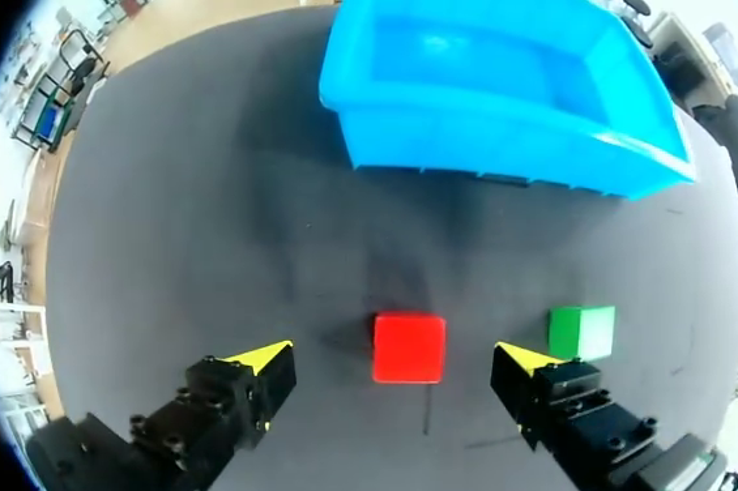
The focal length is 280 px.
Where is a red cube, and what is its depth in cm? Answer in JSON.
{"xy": [409, 348], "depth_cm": 10.7}
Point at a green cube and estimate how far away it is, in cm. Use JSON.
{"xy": [583, 333], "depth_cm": 11.2}
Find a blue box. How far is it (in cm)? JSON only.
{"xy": [485, 142], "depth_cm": 11.3}
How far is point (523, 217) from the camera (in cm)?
15.0
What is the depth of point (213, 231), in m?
0.143
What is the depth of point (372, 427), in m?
0.127
